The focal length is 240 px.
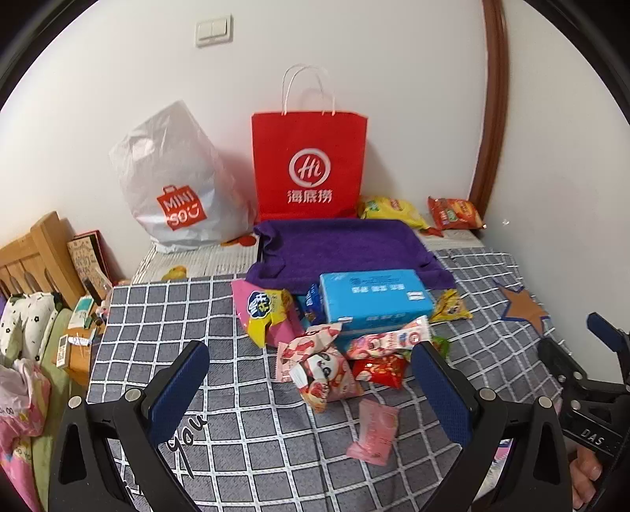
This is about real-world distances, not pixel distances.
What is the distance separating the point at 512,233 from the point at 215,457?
861mm

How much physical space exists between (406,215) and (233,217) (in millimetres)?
423

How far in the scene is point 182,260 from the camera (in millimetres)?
467

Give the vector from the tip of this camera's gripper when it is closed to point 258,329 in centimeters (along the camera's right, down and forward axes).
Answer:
(-6.5, 3.5, 16.3)

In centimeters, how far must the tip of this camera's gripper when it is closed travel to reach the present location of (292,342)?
16.1

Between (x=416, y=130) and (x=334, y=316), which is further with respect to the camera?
(x=416, y=130)

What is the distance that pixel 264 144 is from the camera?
1.375ft

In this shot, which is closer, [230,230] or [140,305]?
[140,305]

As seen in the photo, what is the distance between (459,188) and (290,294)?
2.206 ft

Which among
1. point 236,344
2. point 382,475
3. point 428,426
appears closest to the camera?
point 382,475

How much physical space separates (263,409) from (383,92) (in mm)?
687

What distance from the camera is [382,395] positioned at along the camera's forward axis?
26.1 centimetres

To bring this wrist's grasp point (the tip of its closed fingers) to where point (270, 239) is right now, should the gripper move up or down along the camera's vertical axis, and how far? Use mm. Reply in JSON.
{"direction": "up", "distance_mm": 104}

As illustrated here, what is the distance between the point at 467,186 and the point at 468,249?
0.298m

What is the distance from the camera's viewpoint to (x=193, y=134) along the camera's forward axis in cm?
34.6

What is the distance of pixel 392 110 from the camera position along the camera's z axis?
494 millimetres

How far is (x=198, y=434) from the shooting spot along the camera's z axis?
0.213m

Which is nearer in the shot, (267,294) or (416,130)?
(267,294)

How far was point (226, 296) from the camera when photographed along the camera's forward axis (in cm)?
38.4

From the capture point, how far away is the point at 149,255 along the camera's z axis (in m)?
0.484

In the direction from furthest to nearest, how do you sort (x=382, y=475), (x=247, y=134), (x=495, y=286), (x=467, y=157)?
(x=467, y=157)
(x=247, y=134)
(x=495, y=286)
(x=382, y=475)

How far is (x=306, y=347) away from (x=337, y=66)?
1.934ft

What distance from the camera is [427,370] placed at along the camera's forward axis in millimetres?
88

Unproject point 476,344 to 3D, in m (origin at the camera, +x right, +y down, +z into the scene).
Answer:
(0.270, 0.114, 0.314)

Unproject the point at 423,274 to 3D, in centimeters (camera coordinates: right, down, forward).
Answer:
(19.8, 0.2, 39.1)

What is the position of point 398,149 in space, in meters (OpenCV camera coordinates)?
(0.240, -0.335, 0.565)

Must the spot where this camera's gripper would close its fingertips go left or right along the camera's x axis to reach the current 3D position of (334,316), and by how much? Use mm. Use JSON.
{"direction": "right", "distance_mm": 31}
